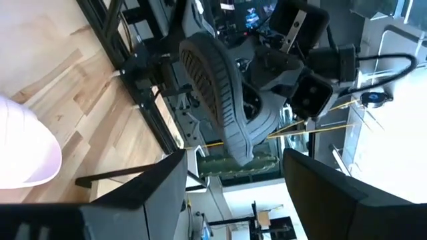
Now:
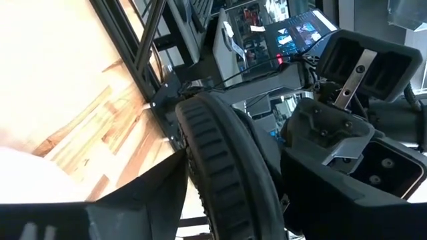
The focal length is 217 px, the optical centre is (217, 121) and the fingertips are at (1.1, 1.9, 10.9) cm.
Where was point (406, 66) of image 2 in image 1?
[321, 21]
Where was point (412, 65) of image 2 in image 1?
[324, 20]
